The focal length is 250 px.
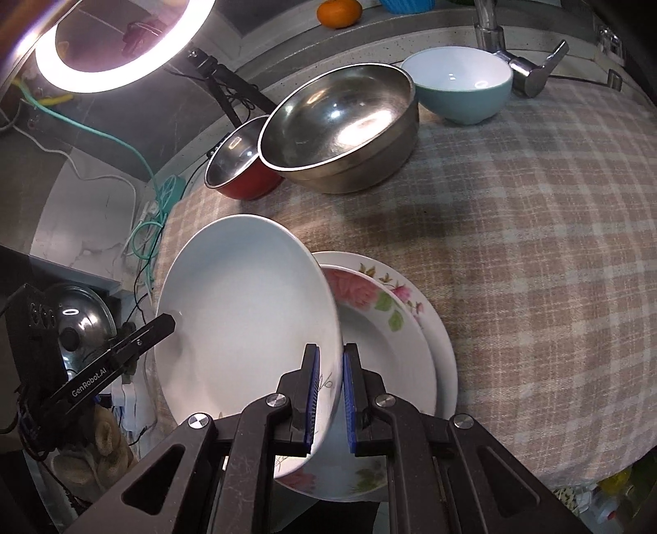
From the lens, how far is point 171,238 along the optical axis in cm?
37.9

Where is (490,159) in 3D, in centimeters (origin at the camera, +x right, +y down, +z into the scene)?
(14.3, -11.2, 17.3)

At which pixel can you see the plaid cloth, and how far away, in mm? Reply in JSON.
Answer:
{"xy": [534, 267], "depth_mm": 145}

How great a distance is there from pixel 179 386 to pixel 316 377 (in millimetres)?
152

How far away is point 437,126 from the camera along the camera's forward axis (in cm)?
20.1

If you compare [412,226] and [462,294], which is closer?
[462,294]

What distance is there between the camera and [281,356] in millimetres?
160

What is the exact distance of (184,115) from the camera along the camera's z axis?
0.369 meters

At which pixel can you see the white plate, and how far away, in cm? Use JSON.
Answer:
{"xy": [246, 321], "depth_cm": 17.6}

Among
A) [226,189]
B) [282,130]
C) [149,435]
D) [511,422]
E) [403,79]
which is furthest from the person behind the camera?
[149,435]

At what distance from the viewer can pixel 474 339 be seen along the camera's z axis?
0.521ft

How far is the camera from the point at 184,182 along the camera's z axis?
1.583ft

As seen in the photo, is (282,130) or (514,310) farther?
(282,130)

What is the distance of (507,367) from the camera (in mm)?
142

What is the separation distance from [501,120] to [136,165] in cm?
75.3

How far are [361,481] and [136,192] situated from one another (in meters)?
0.774

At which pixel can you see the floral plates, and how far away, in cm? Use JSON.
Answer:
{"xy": [393, 328], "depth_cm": 15.7}

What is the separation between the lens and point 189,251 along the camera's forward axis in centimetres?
17.8

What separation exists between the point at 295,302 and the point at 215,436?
3.94 inches

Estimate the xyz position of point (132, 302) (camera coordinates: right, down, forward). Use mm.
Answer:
(-499, 44, 499)

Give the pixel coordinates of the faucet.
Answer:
[522,61]
